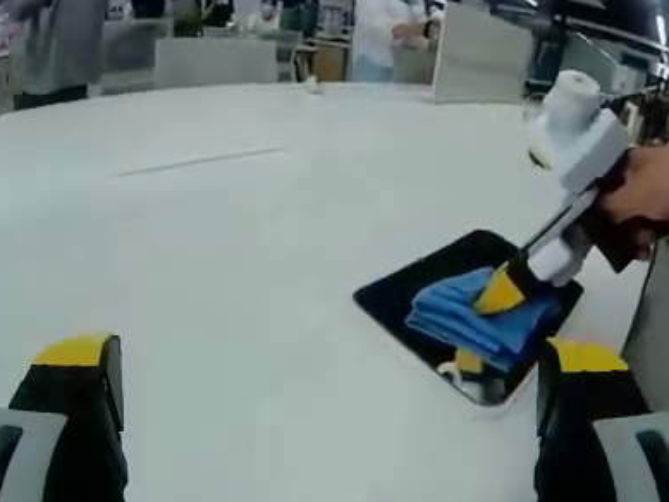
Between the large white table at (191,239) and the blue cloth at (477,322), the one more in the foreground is the blue cloth.
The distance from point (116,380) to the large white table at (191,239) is 345 mm.
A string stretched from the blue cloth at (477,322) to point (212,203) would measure 385 mm.
